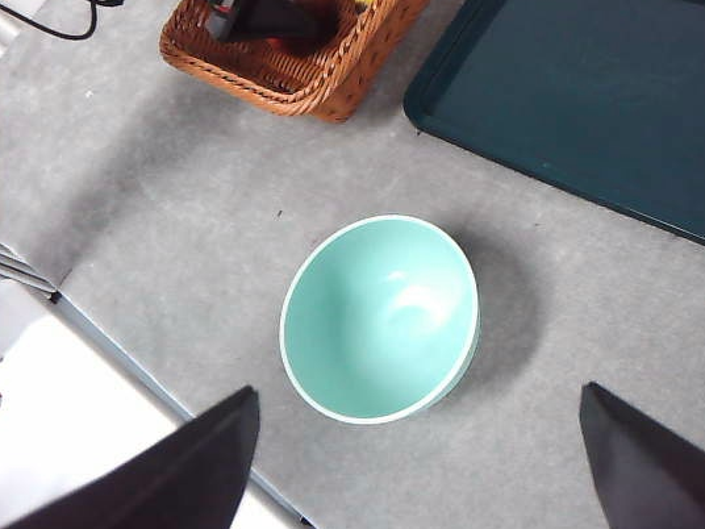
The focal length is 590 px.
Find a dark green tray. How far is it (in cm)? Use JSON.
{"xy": [667, 99], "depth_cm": 36.9}
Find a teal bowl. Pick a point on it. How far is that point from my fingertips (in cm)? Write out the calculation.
Where the fingertips would meet: pixel (424, 404), depth ≈ 12.3 cm
Teal bowl: pixel (380, 305), depth ≈ 38.7 cm
Ahead = object depth - fingertip depth = 38.7 - 12.3 = 26.4 cm
Right of the fingertips ≈ -2.6 cm
Down from the fingertips ≈ -0.1 cm
Total distance = √(ahead² + right² + down²) = √(26.4² + (-2.6)² + (-0.1)²) = 26.5 cm
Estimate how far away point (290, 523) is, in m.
0.366
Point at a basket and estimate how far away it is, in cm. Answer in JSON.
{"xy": [325, 84], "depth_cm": 40.1}
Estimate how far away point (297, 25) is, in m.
0.452
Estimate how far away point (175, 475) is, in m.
0.088
